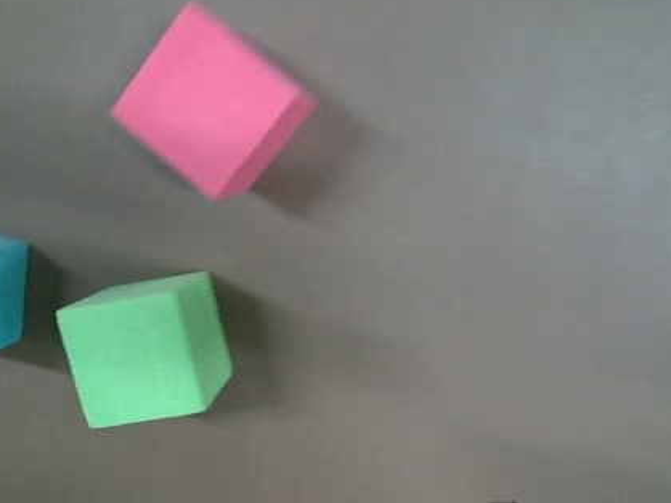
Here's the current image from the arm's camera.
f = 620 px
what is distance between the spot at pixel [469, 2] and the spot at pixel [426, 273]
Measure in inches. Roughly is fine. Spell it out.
Five inches.
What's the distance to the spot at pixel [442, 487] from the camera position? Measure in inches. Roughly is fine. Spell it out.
Thirteen inches.
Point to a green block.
[145, 349]
